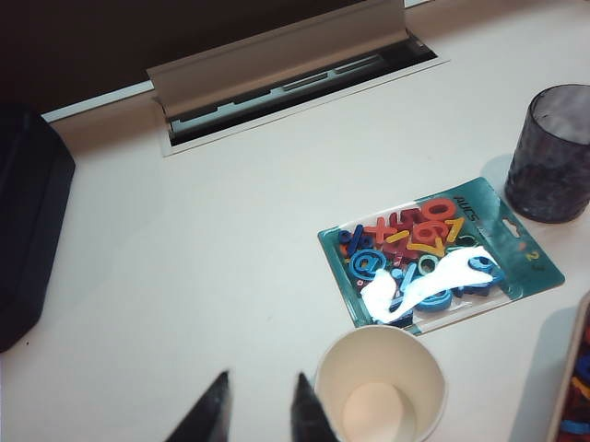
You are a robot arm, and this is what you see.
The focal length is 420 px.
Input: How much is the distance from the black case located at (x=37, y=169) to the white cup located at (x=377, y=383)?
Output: 40.2 cm
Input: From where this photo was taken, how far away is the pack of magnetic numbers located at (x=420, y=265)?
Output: 36.7 cm
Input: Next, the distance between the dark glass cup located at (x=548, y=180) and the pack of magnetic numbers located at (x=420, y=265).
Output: 12.6 cm
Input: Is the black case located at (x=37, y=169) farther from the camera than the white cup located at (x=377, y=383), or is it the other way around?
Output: the black case
